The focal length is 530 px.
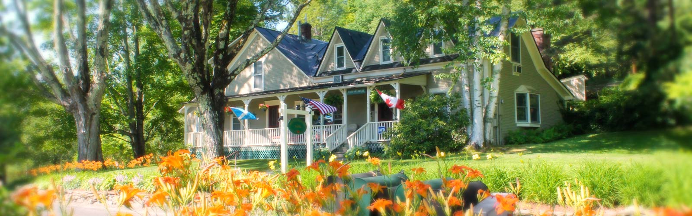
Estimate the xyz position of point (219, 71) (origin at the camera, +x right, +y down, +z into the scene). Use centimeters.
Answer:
(-300, -88, 1254)

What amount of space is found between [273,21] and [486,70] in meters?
13.8

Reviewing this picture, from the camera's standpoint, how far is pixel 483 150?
725 inches

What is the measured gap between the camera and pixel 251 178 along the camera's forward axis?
5176 mm

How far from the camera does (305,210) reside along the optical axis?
12.1ft

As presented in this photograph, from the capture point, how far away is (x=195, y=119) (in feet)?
102

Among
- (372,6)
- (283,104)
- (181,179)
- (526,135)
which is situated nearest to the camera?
(181,179)

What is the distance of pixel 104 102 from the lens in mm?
29672

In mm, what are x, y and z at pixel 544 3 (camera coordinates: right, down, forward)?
(633, -335, 1688)

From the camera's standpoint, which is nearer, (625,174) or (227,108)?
(625,174)

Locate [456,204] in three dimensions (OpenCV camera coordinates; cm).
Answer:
(72, 63, 345)

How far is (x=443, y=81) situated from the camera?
70.0 ft

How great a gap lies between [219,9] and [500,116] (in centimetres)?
1471

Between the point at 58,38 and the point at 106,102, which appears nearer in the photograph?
the point at 58,38

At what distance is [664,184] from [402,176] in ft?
15.3

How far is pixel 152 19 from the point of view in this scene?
1210 cm

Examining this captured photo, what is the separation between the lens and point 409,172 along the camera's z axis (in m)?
7.63

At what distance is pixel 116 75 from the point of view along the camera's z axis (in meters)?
27.3

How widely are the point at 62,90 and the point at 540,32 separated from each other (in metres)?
24.4

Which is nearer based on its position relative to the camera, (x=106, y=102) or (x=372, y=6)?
(x=106, y=102)

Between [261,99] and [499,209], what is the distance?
85.3 ft

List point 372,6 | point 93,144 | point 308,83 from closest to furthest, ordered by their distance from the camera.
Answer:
point 93,144
point 308,83
point 372,6

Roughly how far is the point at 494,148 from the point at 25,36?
18.6 m
